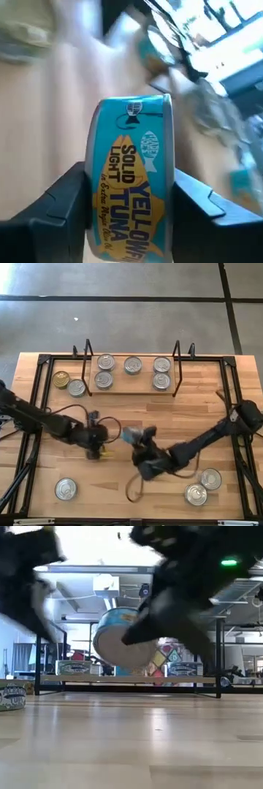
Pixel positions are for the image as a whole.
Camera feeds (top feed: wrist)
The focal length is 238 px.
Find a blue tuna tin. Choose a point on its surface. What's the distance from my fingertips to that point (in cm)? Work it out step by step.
Where the fingertips would meet: at (126, 172), depth ≈ 10.9 cm
Blue tuna tin: at (131, 191), depth ≈ 8.0 cm
Forward = object depth − fingertip depth = 8.0 − 10.9 = -2.9 cm
Right of the fingertips ≈ -0.1 cm
Down from the fingertips ≈ 0.1 cm
Total distance = √(forward² + right² + down²) = √((-2.9)² + (-0.1)² + 0.1²) = 2.9 cm
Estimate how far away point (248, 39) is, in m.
2.903
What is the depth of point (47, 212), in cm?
6.2
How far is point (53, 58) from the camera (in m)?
0.252
